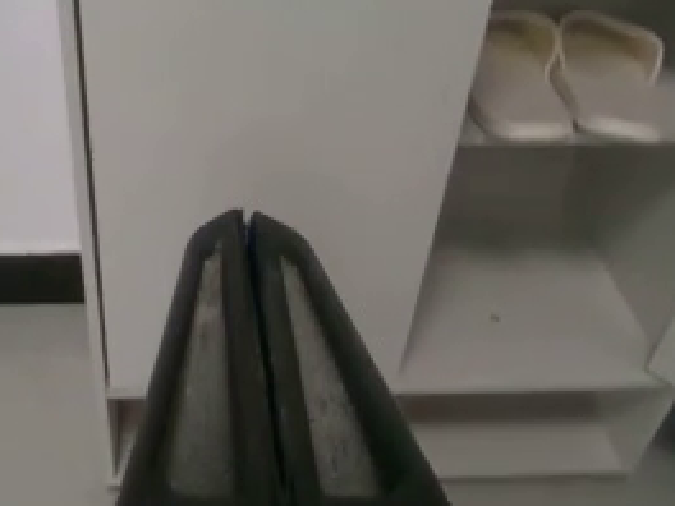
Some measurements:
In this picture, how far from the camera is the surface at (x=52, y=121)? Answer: The camera is 83.3 centimeters from the surface at (x=52, y=121).
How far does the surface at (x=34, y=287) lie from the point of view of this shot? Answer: Roughly 94.6 centimeters from the viewpoint.
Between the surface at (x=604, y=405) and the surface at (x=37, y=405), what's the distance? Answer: My estimate is 59.1 centimeters.
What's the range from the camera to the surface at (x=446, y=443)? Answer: The depth is 87.6 centimeters.
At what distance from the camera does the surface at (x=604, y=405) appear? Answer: About 92.0 centimeters from the camera.
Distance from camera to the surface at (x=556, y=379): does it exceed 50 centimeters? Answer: yes
